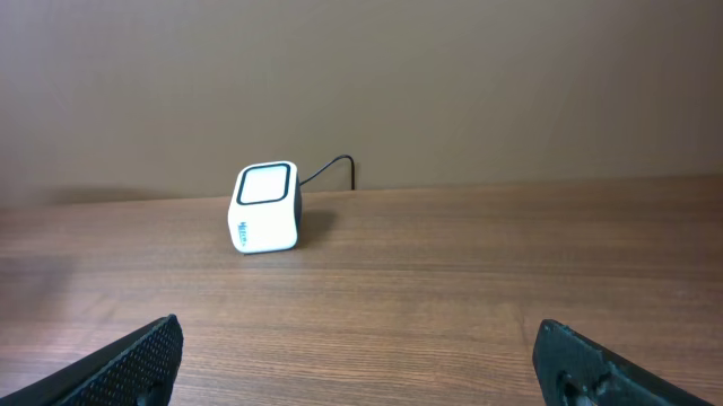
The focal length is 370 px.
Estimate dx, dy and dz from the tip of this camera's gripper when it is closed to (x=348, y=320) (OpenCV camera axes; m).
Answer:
(-0.009, 0.083, 0.269)

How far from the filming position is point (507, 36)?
19.85 inches

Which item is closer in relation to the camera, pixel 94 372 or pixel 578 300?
pixel 94 372

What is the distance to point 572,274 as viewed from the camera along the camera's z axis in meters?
0.38

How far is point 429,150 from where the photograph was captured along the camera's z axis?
599 millimetres

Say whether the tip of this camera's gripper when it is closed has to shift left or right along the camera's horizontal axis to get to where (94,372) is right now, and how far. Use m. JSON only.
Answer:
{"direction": "left", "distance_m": 0.047}

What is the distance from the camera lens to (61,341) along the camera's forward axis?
0.39 m

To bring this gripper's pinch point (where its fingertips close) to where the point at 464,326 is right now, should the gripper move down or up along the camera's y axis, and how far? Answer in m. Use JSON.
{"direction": "down", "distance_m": 0.080}

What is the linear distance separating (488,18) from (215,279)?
0.50 m

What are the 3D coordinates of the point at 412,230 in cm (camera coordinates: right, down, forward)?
(7.5, 3.9, 50.5)

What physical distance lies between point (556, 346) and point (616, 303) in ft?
1.07

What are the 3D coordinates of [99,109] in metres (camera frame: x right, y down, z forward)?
(-0.469, -0.168, 0.660)

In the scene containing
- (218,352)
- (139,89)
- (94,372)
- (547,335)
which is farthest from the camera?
(139,89)

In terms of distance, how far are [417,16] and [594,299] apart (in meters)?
0.41

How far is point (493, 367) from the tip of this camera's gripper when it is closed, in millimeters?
250

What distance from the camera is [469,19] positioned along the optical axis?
502 mm

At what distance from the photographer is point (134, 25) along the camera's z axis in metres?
0.58

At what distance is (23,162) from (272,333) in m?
0.74

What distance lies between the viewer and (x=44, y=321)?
1.379 feet

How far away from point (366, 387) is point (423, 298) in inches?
4.59

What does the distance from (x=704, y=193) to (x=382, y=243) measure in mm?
447

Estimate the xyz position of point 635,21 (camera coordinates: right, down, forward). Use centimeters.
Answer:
(36.2, -23.6, 47.3)

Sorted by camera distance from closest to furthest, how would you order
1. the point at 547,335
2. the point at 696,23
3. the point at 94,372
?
1. the point at 94,372
2. the point at 547,335
3. the point at 696,23

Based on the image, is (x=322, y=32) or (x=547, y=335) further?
(x=322, y=32)

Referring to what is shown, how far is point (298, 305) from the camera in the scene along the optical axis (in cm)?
39.4

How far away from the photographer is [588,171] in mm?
575
